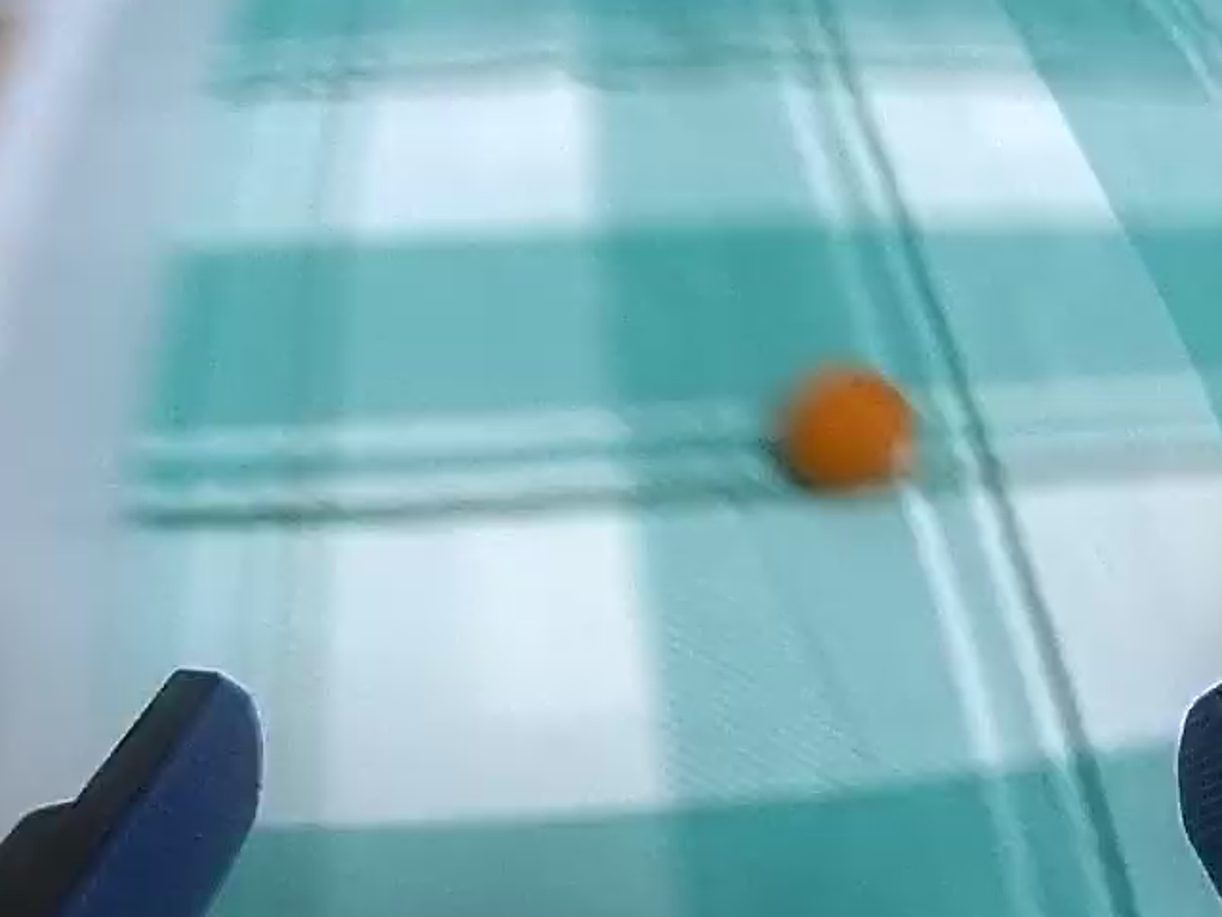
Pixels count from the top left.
- The orange fruit at (849, 431) width?
Options: 6.9 cm | 4.8 cm | 3.3 cm | 2.2 cm
- 3.3 cm
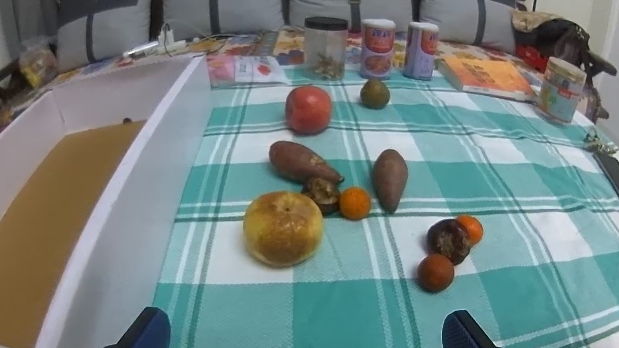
- The big yellow fruit at (283, 224) width?
Options: 3.7 cm | 6.5 cm
- 6.5 cm
